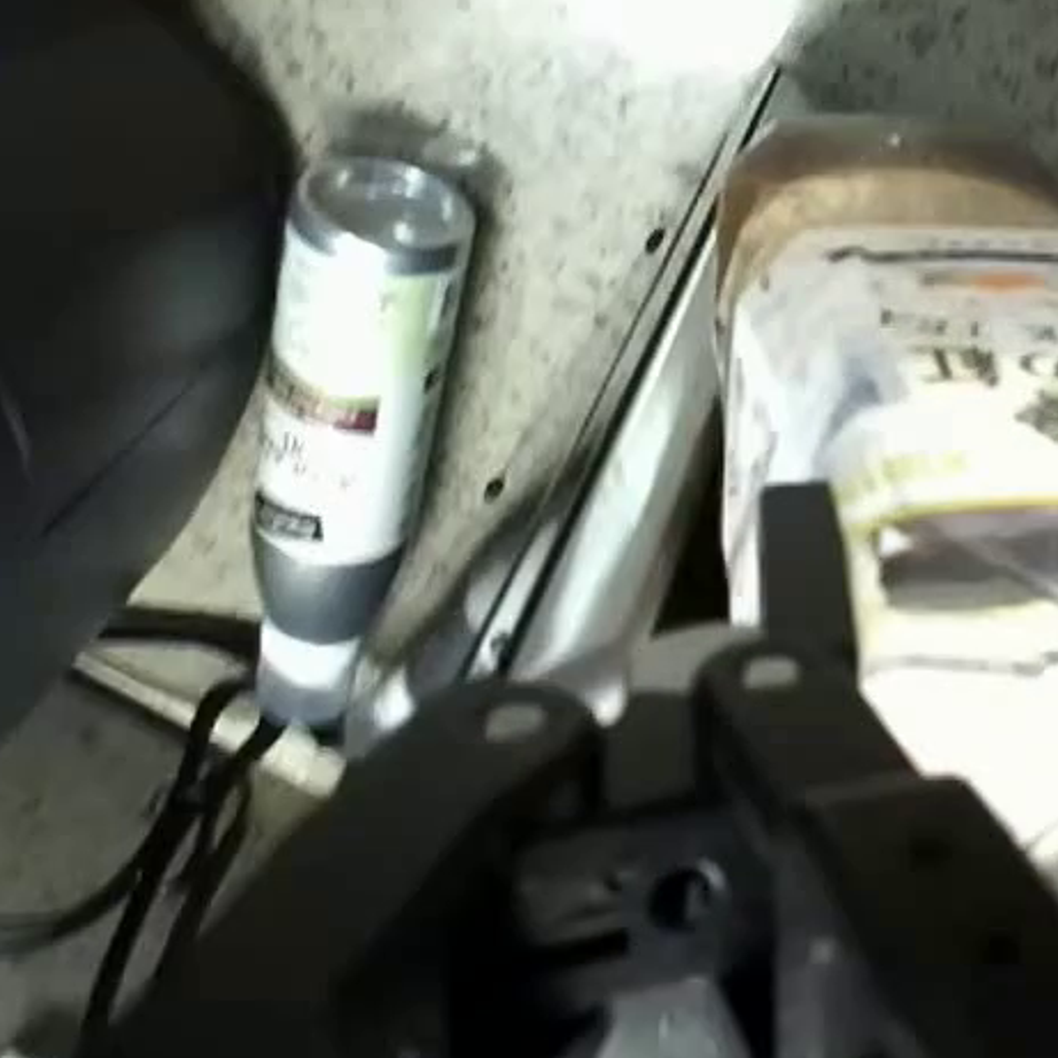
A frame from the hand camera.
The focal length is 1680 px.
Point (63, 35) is 52 millimetres above the counter.
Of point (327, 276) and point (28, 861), point (28, 861) is higher.
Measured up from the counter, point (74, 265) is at 108 millimetres.
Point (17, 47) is 68 millimetres above the counter.
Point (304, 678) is 34 millimetres above the counter.
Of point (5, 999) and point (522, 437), point (5, 999) is higher.
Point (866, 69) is 0 millimetres above the counter.
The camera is 445 millimetres above the counter.
